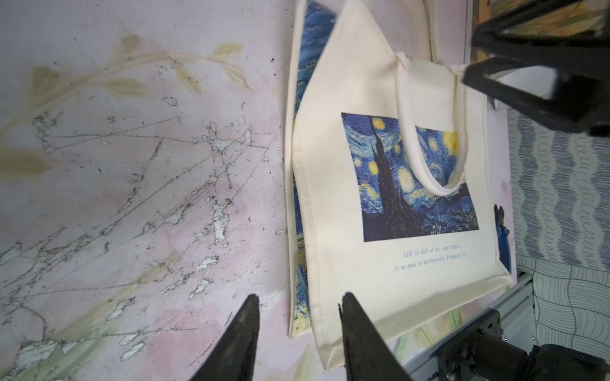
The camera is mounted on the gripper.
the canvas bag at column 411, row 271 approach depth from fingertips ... 11.2 cm
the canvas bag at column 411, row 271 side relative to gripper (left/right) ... right
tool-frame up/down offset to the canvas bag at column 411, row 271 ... down: 10.4 cm
